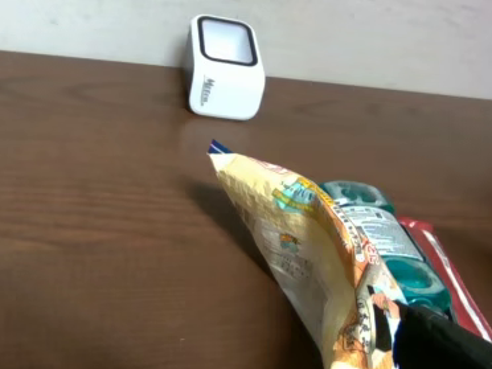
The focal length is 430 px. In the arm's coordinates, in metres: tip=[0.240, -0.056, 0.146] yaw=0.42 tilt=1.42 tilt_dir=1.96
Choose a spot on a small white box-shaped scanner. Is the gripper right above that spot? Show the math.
Small white box-shaped scanner: at (225, 70)
Going straight down, the gripper lands: below the picture
Offset right in the picture ≈ 0.064 m
Offset up in the picture ≈ 0.418 m
Picture right, in the arm's axes = (cos(yaw), sin(yaw)) = (cos(0.42), sin(0.42)) = (0.913, 0.408)
Picture up, in the arm's axes = (-sin(yaw), cos(yaw)) = (-0.408, 0.913)
Move = offset right × picture right + offset up × picture up = 0.064 × (0.913, 0.408) + 0.418 × (-0.408, 0.913) = (-0.112, 0.408) m
New position = tip + move = (0.240, -0.056) + (-0.112, 0.408) = (0.128, 0.352) m
Length of the move = √((-0.112)² + 0.408²) = 0.423 m
Lined up (within 0.02 m)? 0.423 ≥ 0.02, so no
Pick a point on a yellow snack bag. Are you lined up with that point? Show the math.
Yellow snack bag: at (341, 291)
Going straight down, the gripper lands: below the picture
Offset right in the picture ≈ 0.100 m
Offset up in the picture ≈ 0.092 m
Picture right, in the arm's axes = (cos(yaw), sin(yaw)) = (cos(0.42), sin(0.42)) = (0.913, 0.408)
Picture up, in the arm's axes = (-sin(yaw), cos(yaw)) = (-0.408, 0.913)
Move = offset right × picture right + offset up × picture up = 0.100 × (0.913, 0.408) + 0.092 × (-0.408, 0.913) = (0.054, 0.125) m
New position = tip + move = (0.240, -0.056) + (0.054, 0.125) = (0.294, 0.069) m
Length of the move = √(0.054² + 0.125²) = 0.136 m
Lined up (within 0.02 m)? 0.136 ≥ 0.02, so no
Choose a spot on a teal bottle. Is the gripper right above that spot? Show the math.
Teal bottle: at (360, 199)
Going straight down, the gripper lands: below the picture
Offset right in the picture ≈ 0.181 m
Offset up in the picture ≈ 0.240 m
Picture right, in the arm's axes = (cos(yaw), sin(yaw)) = (cos(0.42), sin(0.42)) = (0.913, 0.408)
Picture up, in the arm's axes = (-sin(yaw), cos(yaw)) = (-0.408, 0.913)
Move = offset right × picture right + offset up × picture up = 0.181 × (0.913, 0.408) + 0.240 × (-0.408, 0.913) = (0.067, 0.293) m
New position = tip + move = (0.240, -0.056) + (0.067, 0.293) = (0.307, 0.237) m
Length of the move = √(0.067² + 0.293²) = 0.301 m
Lined up (within 0.02 m)? 0.301 ≥ 0.02, so no
